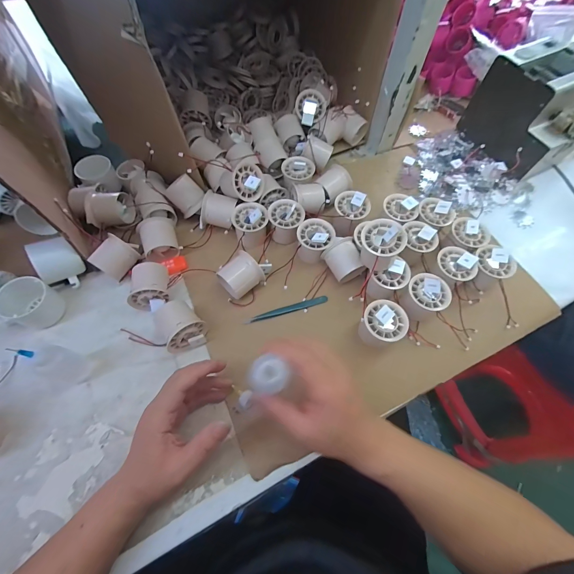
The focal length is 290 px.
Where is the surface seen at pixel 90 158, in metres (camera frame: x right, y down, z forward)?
(-0.344, -0.225, 0.502)

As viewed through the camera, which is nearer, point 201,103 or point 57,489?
point 57,489

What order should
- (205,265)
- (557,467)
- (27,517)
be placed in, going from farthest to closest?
(557,467), (205,265), (27,517)

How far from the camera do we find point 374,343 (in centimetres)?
40.8

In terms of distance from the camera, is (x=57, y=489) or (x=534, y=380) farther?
(x=534, y=380)

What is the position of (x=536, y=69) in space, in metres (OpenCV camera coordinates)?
(0.445, -0.388, 0.511)

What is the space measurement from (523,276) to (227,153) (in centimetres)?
51.4

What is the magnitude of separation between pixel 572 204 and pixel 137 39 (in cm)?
74.9

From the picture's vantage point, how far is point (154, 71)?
330mm

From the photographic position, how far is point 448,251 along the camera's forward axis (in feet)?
1.400

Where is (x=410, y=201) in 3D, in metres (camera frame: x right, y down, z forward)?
(0.197, -0.137, 0.456)

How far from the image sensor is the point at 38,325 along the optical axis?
1.317 ft

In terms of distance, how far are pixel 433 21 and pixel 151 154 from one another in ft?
1.465

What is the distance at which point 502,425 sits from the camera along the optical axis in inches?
33.21

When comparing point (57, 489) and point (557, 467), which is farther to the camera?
point (557, 467)

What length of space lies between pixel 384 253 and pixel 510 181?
395mm

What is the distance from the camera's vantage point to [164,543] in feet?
1.006

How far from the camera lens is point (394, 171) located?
1.862 feet

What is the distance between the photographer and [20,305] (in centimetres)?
38.7

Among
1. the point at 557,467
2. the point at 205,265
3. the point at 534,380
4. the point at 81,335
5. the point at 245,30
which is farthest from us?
the point at 557,467

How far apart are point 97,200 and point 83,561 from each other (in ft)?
1.424

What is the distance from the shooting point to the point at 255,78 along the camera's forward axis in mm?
622

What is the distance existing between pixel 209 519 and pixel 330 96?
0.723 meters
